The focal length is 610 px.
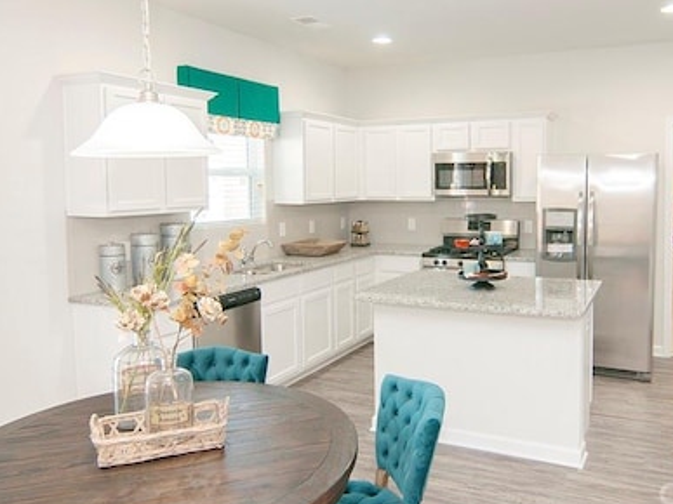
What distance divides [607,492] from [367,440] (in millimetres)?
1434

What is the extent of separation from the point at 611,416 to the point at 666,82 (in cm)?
305

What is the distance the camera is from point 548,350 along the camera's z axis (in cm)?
334

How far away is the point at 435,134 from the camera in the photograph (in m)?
5.88

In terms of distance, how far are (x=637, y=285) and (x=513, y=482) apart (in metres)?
2.32

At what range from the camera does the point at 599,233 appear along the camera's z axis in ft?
15.7

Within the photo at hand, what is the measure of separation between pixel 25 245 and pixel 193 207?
102 cm

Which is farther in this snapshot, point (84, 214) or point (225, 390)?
point (84, 214)

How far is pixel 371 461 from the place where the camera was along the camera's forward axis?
141 inches

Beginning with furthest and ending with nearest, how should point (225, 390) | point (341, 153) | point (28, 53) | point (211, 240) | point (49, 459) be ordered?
point (341, 153)
point (211, 240)
point (28, 53)
point (225, 390)
point (49, 459)

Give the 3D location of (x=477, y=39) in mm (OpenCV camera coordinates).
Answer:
(1209, -1828, 5095)

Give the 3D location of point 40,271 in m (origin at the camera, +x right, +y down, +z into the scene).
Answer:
(-1.67, 0.11, 3.74)

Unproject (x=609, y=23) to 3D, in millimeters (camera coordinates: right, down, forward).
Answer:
(2105, -1767, 4464)

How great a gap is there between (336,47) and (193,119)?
194cm

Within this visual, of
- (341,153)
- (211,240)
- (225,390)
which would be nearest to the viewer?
(225,390)

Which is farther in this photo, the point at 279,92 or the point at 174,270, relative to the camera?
the point at 279,92

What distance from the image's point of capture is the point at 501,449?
3.54m

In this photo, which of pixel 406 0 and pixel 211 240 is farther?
pixel 211 240

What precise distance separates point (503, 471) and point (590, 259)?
2.23 m

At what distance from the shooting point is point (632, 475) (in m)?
3.19

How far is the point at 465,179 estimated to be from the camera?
5.71 meters

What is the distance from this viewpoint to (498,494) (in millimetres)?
3109

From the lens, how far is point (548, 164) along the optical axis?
4.94 m
